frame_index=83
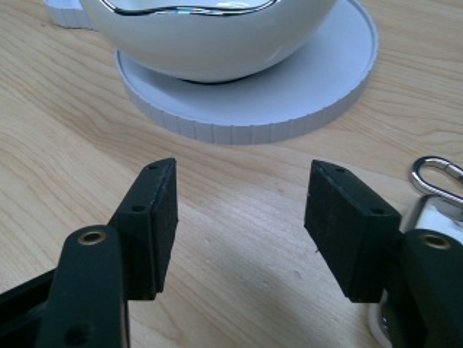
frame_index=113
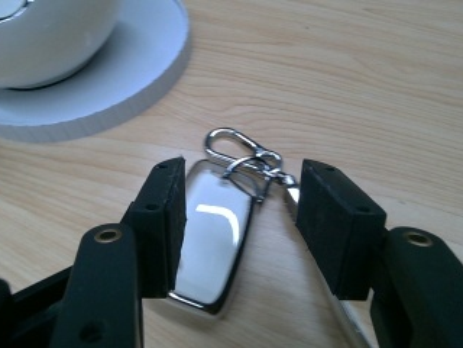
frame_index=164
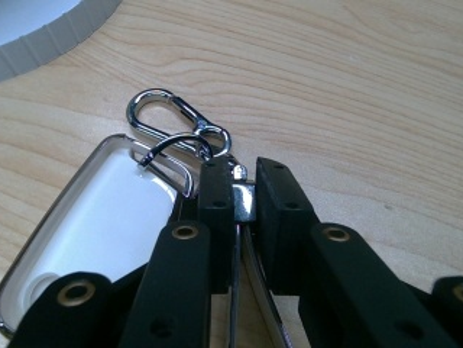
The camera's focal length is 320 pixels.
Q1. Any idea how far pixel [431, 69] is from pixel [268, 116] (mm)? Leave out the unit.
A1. 85

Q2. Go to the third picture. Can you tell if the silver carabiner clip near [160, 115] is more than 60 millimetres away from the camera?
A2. Yep

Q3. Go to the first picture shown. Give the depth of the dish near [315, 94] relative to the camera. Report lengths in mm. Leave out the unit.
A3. 173

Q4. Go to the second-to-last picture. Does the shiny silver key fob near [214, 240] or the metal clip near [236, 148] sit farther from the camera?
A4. metal clip

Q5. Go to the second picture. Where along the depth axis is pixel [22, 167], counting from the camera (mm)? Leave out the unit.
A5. 173

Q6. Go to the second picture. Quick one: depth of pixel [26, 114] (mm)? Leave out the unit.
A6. 177

